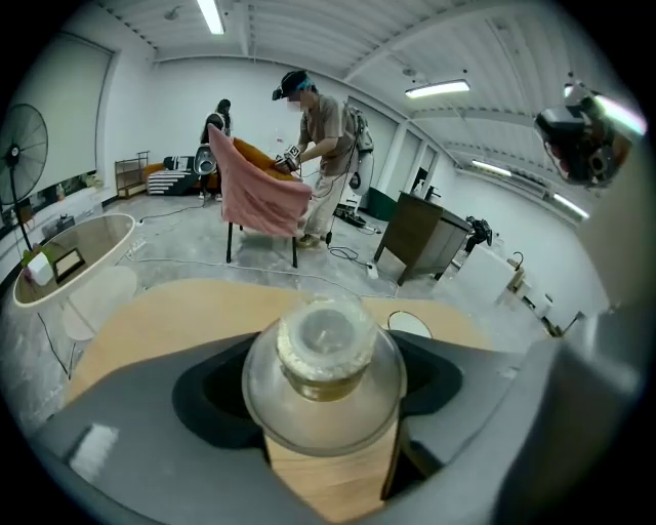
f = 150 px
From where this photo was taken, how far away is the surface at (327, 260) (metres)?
1.413 m
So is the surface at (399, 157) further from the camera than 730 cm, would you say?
Nope
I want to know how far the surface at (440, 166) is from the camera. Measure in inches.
164.4 in
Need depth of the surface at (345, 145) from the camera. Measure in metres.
1.017 m
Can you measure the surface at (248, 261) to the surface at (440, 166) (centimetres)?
643.7 cm
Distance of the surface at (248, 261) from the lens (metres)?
1.096 m
